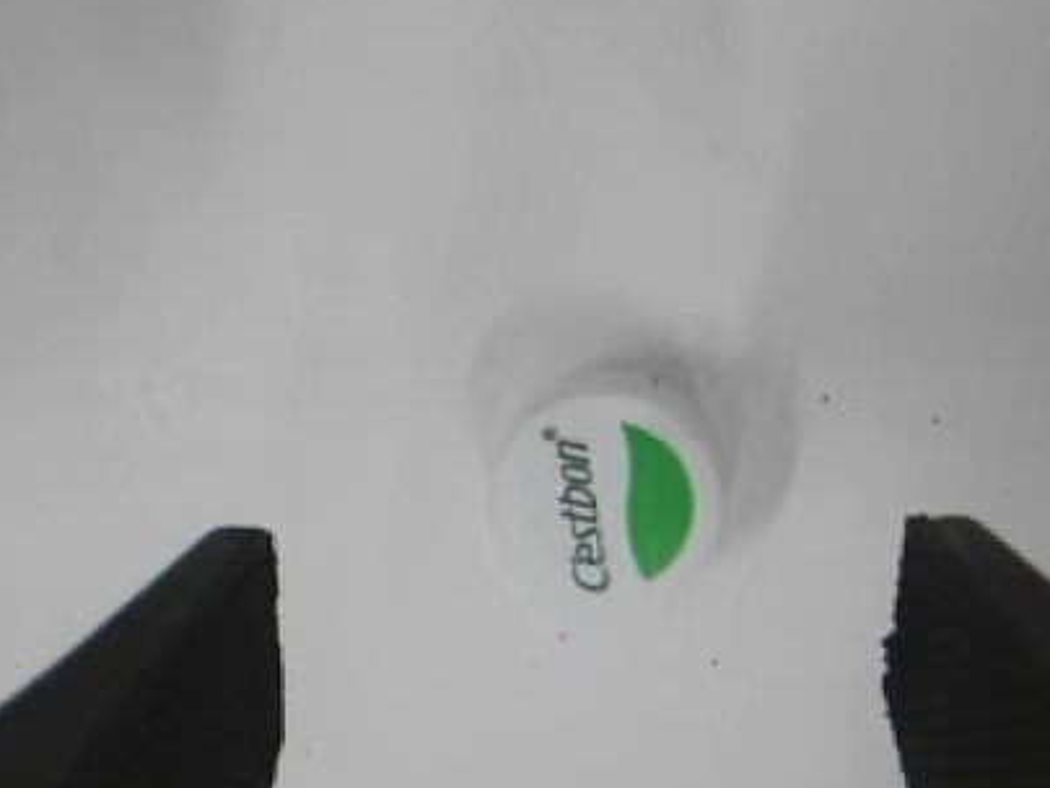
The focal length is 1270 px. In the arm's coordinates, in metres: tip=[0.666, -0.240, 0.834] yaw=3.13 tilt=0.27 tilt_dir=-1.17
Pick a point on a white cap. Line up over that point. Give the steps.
White cap: at (605, 483)
Going straight down, the gripper lands at: (623, 479)
Offset right in the image ≈ -0.003 m
Offset up in the image ≈ 0.000 m
Image right, in the arm's axes = (cos(yaw), sin(yaw)) = (cos(3.13), sin(3.13)) = (-1.000, 0.012)
Image up, in the arm's axes = (-sin(yaw), cos(yaw)) = (-0.012, -1.000)
Move = offset right * image right + offset up * image up = -0.003 * (-1.000, 0.012) + 0.000 * (-0.012, -1.000) = (0.003, 0.000) m
Target = tip + move = (0.666, -0.240) + (0.003, 0.000) = (0.669, -0.240) m
Distance to move = sqrt(0.003^2 + 0.000^2) = 0.003 m
Lined up already (within 0.02 m)? 0.003 < 0.02, so yes
